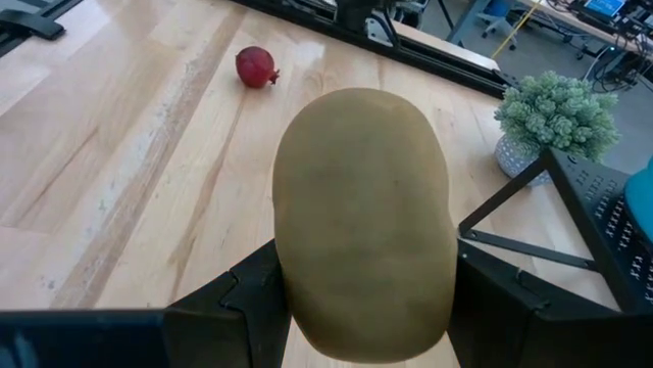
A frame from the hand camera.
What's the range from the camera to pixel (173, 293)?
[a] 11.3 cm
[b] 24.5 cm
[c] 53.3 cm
b
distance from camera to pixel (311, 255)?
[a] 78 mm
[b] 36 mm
a
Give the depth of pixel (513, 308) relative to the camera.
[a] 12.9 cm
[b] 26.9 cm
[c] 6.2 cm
c
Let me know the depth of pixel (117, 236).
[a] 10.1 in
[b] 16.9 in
a
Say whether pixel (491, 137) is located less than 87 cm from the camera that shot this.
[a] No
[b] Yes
b
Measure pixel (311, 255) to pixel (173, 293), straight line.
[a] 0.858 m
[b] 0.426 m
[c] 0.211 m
c
